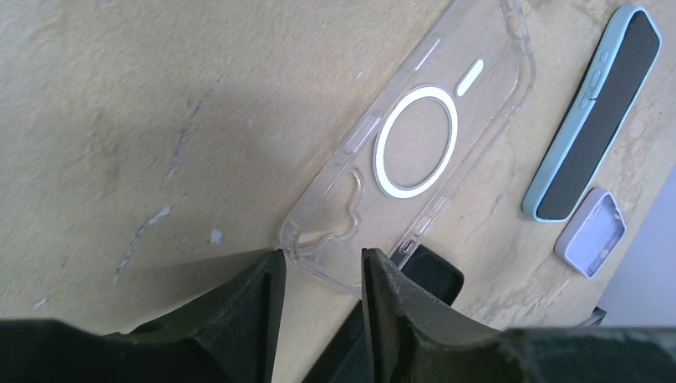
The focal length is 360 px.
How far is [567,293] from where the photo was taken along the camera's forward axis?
443mm

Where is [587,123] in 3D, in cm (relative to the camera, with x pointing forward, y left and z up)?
(24.0, -16.9, 4.6)

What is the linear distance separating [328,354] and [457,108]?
148 mm

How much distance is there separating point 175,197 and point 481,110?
0.16 meters

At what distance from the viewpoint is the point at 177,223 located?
12.1cm

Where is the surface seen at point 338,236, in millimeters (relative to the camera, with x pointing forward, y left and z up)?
(167, 0, -21)

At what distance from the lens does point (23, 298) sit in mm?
104

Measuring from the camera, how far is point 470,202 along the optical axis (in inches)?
8.71

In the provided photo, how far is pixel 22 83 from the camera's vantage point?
86 millimetres

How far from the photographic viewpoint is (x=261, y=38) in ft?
0.37

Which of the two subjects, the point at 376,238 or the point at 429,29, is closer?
the point at 429,29

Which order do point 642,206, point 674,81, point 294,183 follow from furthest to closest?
1. point 642,206
2. point 674,81
3. point 294,183

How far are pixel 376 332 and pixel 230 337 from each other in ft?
0.14

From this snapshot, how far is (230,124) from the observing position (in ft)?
0.39

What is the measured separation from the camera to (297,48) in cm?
12.0

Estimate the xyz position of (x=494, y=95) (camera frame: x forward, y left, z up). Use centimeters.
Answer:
(19.2, -8.4, 5.1)

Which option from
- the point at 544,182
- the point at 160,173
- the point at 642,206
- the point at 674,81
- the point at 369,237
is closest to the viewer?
the point at 160,173

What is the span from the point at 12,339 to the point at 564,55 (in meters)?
0.27

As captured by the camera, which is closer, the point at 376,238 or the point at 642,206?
the point at 376,238

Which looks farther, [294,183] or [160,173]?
[294,183]

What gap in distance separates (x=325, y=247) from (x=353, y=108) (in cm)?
6.4

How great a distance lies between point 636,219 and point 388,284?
564 millimetres

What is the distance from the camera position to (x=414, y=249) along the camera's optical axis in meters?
0.20
